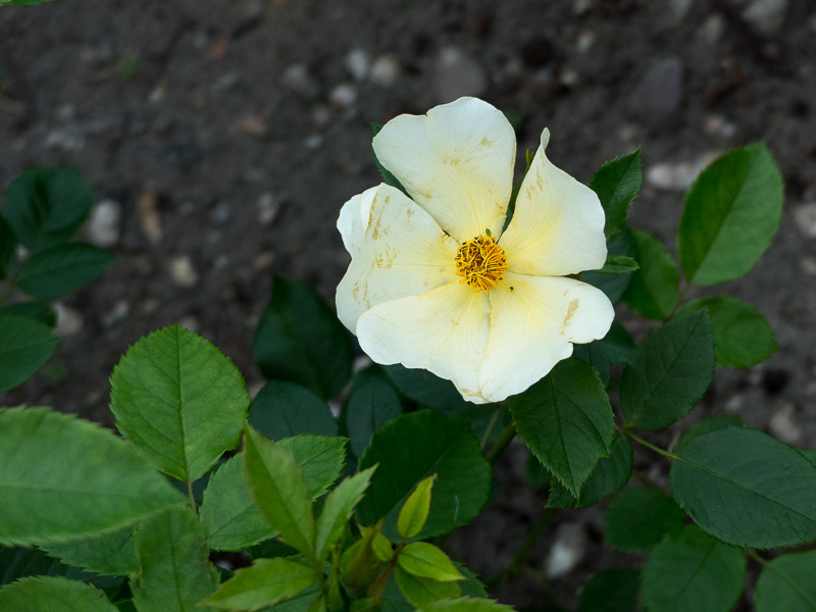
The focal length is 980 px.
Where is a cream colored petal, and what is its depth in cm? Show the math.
Position in the image: (390, 252)
Edge pixels: (349, 328), (415, 203)
Apparent size = √((415 − 349)² + (328 − 203)²) = 141 px
Actual size ≈ 3.6 cm
Distance = focal length × actual size / apparent size = 980 × 3.6 / 141 = 25.0 cm
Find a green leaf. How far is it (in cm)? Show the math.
Position in the image: (180, 401)
Edge pixels: (147, 338), (210, 466)
Apparent size = √((210 − 147)² + (466 − 338)²) = 143 px
Actual size ≈ 3.2 cm
Distance = focal length × actual size / apparent size = 980 × 3.2 / 143 = 21.9 cm
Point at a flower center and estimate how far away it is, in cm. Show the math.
Position in the image: (480, 263)
Edge pixels: (480, 236), (480, 290)
Apparent size = 290 − 236 = 54 px
Actual size ≈ 1.4 cm
Distance = focal length × actual size / apparent size = 980 × 1.4 / 54 = 25.4 cm
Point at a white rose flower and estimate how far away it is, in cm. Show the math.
Position in the image: (468, 257)
Edge pixels: (410, 116), (526, 386)
Apparent size = √((526 − 410)² + (386 − 116)²) = 294 px
Actual size ≈ 7.4 cm
Distance = focal length × actual size / apparent size = 980 × 7.4 / 294 = 24.7 cm
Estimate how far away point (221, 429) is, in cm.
22.0
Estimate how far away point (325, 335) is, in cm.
31.7
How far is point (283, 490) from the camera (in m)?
0.188
